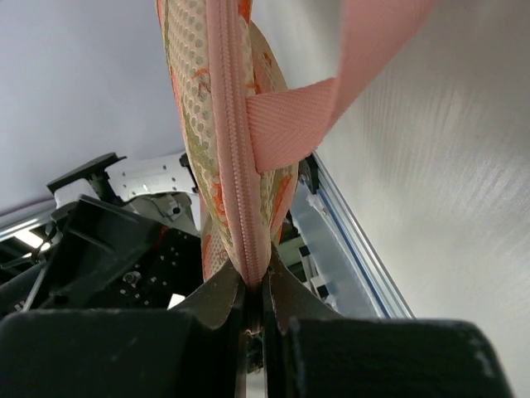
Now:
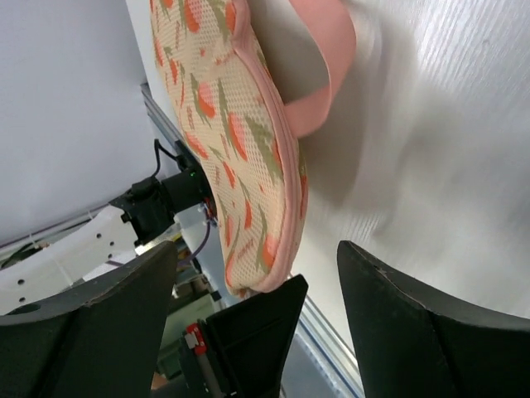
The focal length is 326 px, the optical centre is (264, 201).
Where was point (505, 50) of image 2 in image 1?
out of view
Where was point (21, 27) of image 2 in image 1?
out of view
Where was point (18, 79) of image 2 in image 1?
[108, 16]
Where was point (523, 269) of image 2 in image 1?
out of view
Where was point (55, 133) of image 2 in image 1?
[147, 73]
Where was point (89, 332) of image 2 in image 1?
on the gripper
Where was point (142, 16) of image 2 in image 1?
out of view
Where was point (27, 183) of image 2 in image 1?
[127, 126]
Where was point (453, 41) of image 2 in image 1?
out of view
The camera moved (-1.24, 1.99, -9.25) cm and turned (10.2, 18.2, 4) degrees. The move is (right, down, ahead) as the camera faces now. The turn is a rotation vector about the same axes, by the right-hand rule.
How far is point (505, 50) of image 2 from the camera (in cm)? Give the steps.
Same point in image 1: out of view, so can't triangulate
Depth by eye ≈ 11.3 cm
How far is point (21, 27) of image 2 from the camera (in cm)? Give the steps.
Same point in image 1: out of view, so can't triangulate
Depth by eye ≈ 54.1 cm
